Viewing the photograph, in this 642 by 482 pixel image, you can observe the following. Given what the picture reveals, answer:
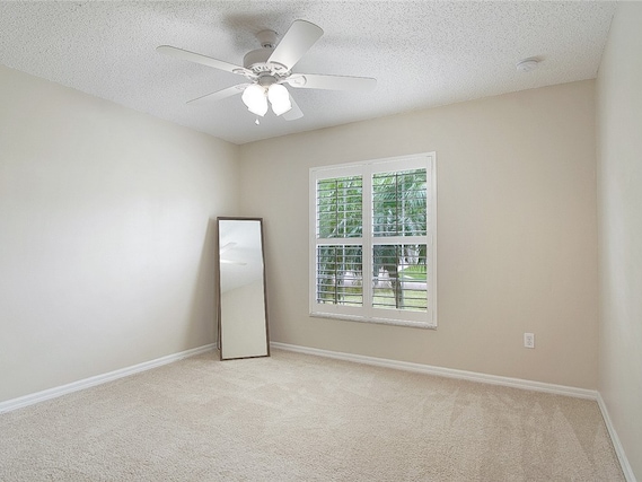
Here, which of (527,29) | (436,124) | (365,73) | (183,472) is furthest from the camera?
(436,124)

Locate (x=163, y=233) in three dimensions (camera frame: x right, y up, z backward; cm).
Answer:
(-161, 8, -386)

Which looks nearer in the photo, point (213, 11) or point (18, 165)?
point (213, 11)

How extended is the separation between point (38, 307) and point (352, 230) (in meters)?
2.80

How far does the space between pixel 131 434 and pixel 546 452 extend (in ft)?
7.96

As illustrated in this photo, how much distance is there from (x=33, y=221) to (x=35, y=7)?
149 centimetres

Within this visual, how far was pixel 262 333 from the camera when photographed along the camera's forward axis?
4.23m

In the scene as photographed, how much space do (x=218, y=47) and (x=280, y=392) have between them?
2.56 meters

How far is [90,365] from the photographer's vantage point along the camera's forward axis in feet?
10.4

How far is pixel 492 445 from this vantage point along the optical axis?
89.2 inches

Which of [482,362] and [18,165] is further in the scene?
[482,362]

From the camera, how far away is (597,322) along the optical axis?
2953mm

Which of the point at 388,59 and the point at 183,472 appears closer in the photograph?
the point at 183,472

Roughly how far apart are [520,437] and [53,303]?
11.1 feet

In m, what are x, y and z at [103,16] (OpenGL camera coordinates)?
(-1.23, 1.27, -2.13)

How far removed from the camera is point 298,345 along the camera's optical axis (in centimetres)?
431

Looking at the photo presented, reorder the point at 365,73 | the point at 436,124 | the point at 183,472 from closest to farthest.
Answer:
the point at 183,472 < the point at 365,73 < the point at 436,124

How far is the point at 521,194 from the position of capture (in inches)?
127

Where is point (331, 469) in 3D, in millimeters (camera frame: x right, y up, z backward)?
(50, -1183, -2006)

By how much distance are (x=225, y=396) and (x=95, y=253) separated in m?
1.65

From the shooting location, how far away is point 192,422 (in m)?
2.50

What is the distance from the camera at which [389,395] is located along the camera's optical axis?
9.90 feet

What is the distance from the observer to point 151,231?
3739 millimetres
